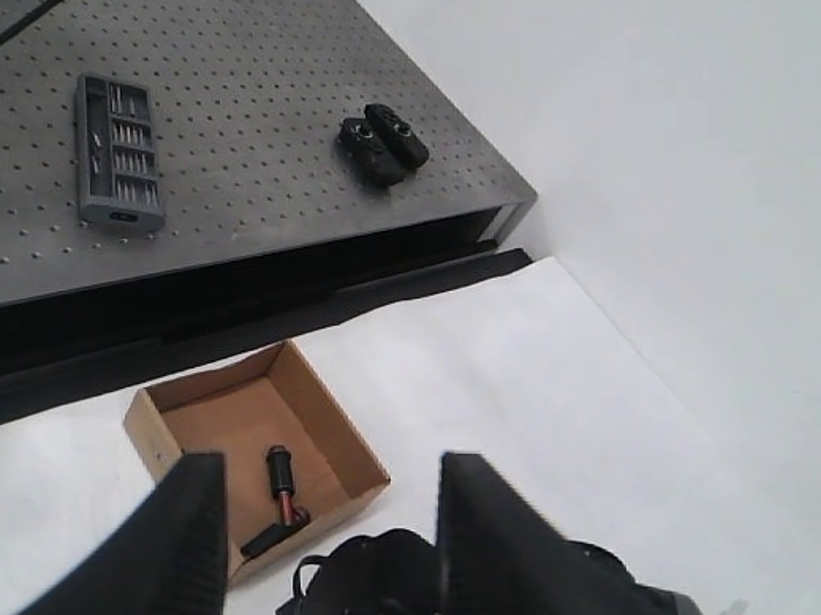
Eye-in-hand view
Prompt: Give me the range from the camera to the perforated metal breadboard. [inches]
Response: Approx. 31.4 inches.

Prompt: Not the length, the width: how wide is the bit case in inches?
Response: Approx. 2.6 inches.

